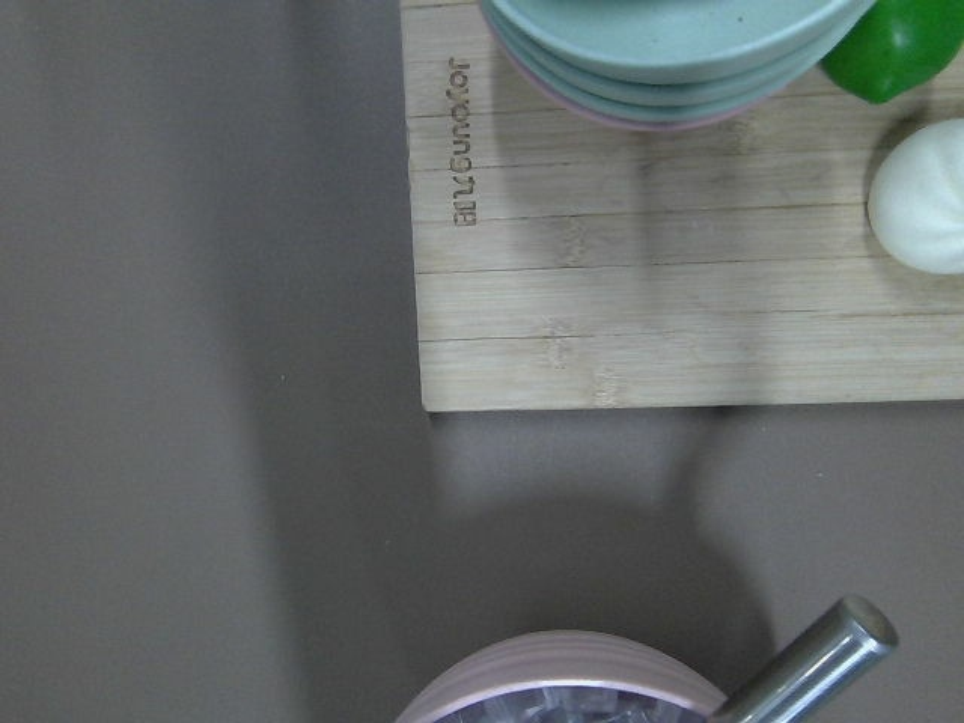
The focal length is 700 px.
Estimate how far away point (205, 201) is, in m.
0.329
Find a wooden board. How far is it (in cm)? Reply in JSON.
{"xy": [690, 267], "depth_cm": 30.5}
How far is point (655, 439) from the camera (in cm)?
33.0
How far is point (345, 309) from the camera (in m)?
0.331
